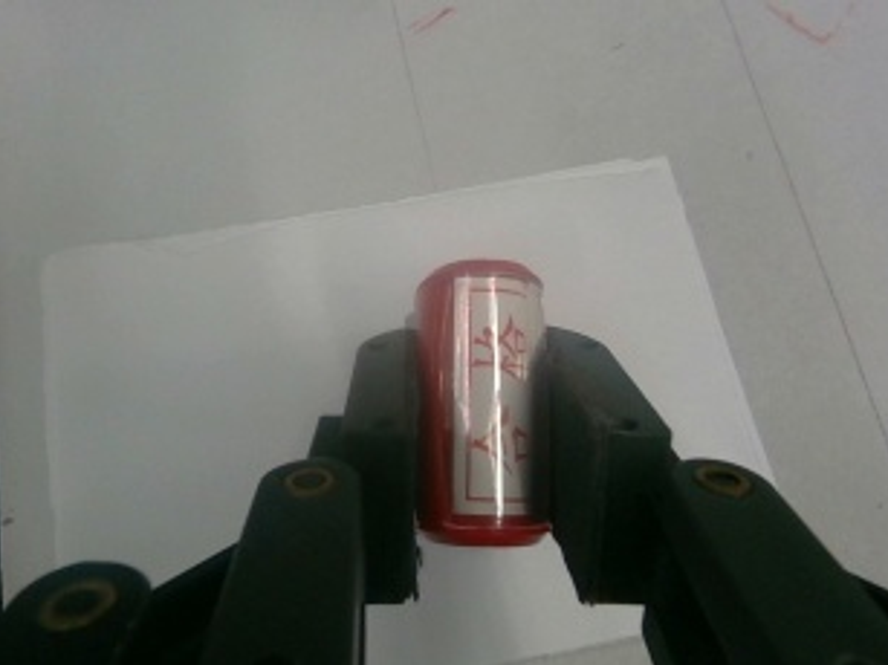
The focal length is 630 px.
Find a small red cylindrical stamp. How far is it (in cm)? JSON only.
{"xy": [478, 296], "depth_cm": 9.7}
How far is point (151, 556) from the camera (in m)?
0.130
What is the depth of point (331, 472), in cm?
7.2
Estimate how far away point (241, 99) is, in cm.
15.8
